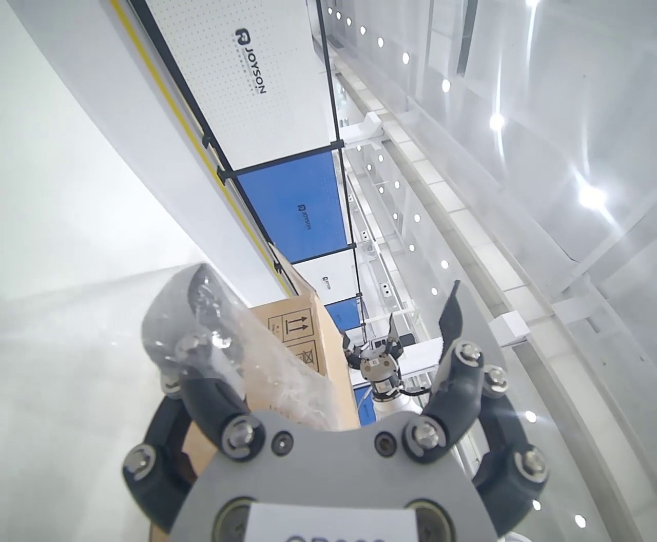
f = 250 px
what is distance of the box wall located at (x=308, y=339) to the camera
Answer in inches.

10 inches

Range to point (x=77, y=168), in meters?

0.19 meters

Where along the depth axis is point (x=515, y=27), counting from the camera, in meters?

4.19 meters

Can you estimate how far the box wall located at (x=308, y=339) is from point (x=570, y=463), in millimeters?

7829 millimeters

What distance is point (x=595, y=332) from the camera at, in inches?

186 inches

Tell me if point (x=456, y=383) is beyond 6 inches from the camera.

no

